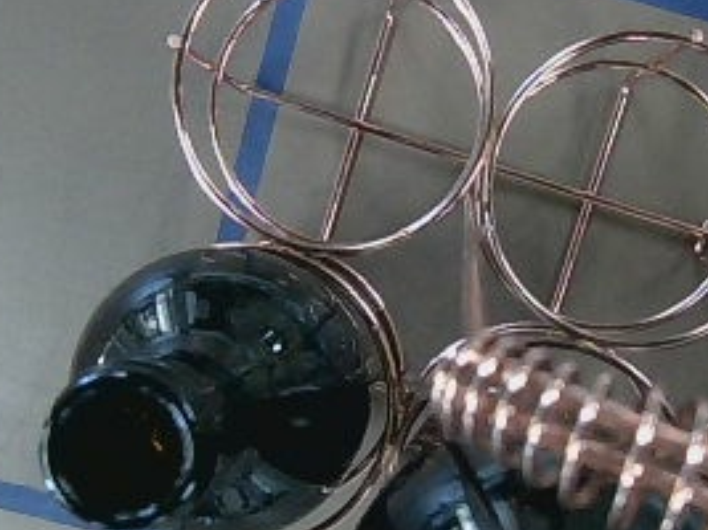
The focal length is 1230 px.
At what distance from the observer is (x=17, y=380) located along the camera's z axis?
1.520 feet

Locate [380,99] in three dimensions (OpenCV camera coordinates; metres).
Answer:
(0.010, -0.059, 0.446)

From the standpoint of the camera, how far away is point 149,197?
45.6cm

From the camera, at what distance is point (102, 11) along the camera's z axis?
0.455 m

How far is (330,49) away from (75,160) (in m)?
0.100

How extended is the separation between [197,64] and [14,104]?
0.067 m

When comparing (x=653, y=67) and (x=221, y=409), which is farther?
(x=653, y=67)

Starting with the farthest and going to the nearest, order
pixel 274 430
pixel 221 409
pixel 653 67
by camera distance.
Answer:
pixel 653 67 > pixel 274 430 > pixel 221 409

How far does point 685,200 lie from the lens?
1.434ft

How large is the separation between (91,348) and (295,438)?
56mm

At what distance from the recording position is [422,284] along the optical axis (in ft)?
1.471

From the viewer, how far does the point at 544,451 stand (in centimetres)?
13.1

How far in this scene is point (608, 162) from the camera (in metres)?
0.439

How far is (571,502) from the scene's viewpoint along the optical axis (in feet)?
0.430

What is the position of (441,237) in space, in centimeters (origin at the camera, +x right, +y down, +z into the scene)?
(3.2, -1.0, 44.7)

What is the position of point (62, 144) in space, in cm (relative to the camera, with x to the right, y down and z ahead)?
(-10.4, -4.3, 45.8)

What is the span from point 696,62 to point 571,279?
3.52 inches

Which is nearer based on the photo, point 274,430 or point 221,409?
point 221,409

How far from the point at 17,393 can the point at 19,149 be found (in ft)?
0.291

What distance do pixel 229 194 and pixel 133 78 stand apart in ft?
0.174

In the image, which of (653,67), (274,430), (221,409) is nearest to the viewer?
(221,409)

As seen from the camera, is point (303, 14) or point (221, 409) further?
point (303, 14)

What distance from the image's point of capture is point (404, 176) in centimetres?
44.6
